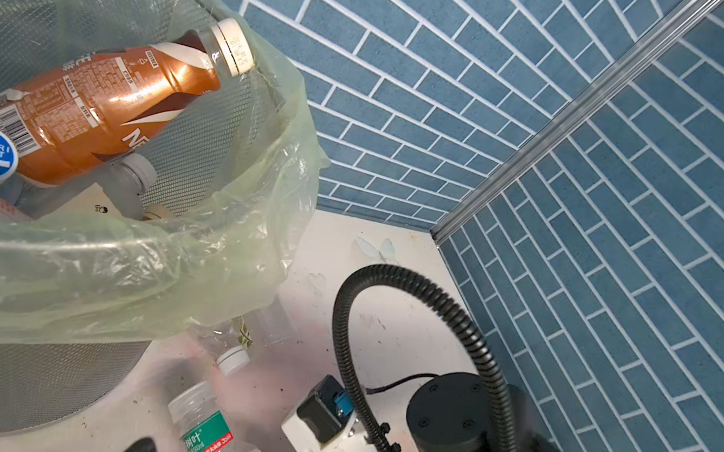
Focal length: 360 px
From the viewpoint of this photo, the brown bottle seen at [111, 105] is 8.6 inches away.
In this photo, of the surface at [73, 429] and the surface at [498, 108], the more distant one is the surface at [498, 108].
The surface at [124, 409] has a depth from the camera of 12.7 inches.
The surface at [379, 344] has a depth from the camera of 23.0 inches.
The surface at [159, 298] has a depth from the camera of 5.0 inches.
